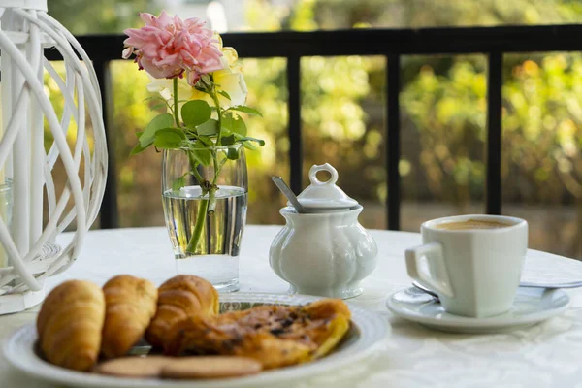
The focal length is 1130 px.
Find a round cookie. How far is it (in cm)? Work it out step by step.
Pixel: (210, 367)
Endpoints: (162, 369), (262, 365)
Span in the image = sqrt((262 - 162)**2 + (369 - 365)**2) = 100 px
Physical span ~ 6.3 cm
Depth = focal length * physical span / span in the image = 1130 * 6.3 / 100 = 71.2 cm
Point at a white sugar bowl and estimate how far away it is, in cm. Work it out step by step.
Pixel: (323, 242)
Endpoints: (321, 165), (325, 296)
Span in the image = sqrt((325 - 321)**2 + (296 - 165)**2) = 131 px
Physical span ~ 11.2 cm
Depth = focal length * physical span / span in the image = 1130 * 11.2 / 131 = 96.6 cm
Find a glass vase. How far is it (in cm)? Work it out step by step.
Pixel: (207, 211)
Endpoints: (201, 151), (220, 291)
Span in the image = sqrt((220 - 201)**2 + (291 - 151)**2) = 141 px
Physical span ~ 12.4 cm
Depth = focal length * physical span / span in the image = 1130 * 12.4 / 141 = 99.4 cm
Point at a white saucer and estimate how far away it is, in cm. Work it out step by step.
Pixel: (508, 320)
Endpoints: (390, 310), (566, 307)
Span in the image = sqrt((566 - 390)**2 + (310 - 307)**2) = 176 px
Physical span ~ 13.7 cm
Depth = focal length * physical span / span in the image = 1130 * 13.7 / 176 = 88.0 cm
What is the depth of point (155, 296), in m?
0.806
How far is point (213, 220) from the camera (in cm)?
99.7
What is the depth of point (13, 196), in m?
0.937
